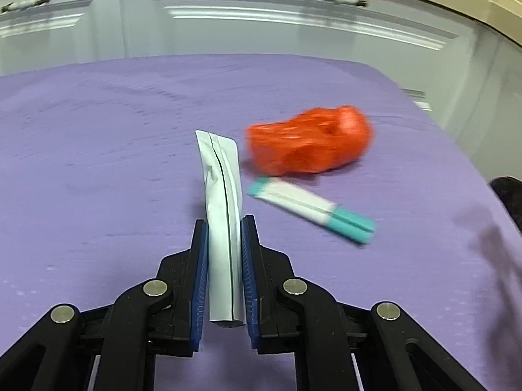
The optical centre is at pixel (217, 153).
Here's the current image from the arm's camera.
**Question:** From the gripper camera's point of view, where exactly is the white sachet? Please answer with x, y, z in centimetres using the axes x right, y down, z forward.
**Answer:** (-0.3, -0.1, 14.7)

